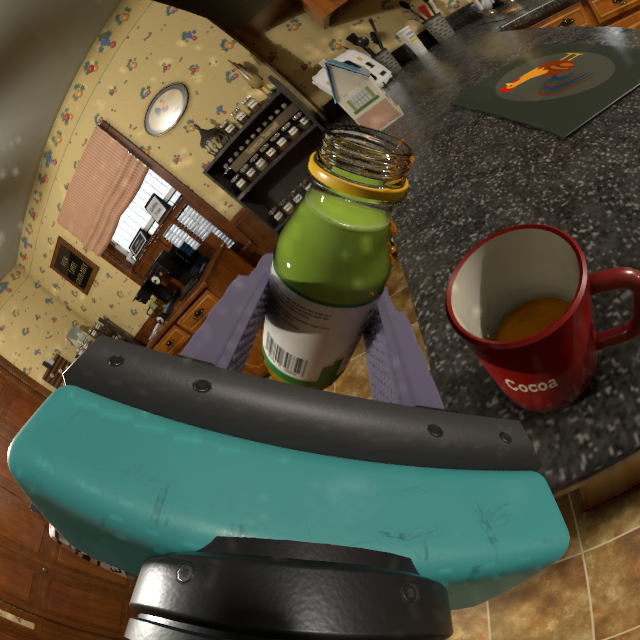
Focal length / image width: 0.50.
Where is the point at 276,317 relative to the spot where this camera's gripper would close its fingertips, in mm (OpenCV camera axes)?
(-22, 23, -49)

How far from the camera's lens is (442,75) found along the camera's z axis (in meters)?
0.790

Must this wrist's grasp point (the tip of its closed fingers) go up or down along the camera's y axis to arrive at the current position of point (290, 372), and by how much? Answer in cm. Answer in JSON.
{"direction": "down", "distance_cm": 5.4}

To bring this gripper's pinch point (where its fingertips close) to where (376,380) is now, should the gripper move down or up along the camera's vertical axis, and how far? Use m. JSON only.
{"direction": "down", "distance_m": 0.050}

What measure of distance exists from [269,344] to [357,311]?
6.0 cm

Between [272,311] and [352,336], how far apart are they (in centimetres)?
4.2

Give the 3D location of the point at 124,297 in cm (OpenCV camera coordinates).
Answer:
(-176.0, -20.3, 253.5)

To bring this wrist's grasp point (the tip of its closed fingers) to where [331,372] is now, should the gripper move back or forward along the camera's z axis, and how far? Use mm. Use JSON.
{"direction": "back", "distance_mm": 25}

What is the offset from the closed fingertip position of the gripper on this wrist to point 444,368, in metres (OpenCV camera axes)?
(0.105, 0.065, 0.052)

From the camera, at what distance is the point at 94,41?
109.8 cm

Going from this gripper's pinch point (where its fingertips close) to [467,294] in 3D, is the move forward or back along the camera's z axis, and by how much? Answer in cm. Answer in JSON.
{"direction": "back", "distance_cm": 2.4}

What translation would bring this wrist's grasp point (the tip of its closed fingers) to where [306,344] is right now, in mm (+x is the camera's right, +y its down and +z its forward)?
(-7, 36, -49)

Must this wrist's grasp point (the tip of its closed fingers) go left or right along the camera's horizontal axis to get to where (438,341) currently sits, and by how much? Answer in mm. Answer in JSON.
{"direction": "right", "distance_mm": 107}

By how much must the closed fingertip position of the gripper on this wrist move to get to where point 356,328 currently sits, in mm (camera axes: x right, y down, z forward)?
(17, 28, -52)

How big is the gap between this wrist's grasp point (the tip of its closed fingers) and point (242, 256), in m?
2.148

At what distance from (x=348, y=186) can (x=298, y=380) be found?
0.115m

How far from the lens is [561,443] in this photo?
0.502 ft

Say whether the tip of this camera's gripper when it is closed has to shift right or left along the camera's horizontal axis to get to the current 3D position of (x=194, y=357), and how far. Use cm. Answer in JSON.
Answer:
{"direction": "left", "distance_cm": 4.0}

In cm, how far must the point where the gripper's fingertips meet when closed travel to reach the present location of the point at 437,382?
13.6

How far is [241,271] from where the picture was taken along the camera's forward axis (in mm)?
2119
